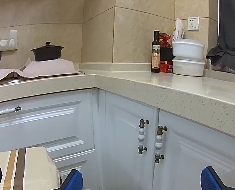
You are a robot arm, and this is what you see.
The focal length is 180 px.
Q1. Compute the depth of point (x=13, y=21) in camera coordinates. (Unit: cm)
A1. around 101.4 cm

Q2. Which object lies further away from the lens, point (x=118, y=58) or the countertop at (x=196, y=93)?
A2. point (x=118, y=58)

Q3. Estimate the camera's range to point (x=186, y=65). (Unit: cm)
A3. around 84.5 cm

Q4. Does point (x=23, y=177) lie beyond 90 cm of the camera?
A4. nope

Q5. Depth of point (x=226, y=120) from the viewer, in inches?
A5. around 11.2 in

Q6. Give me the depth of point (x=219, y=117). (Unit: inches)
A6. around 11.7 in

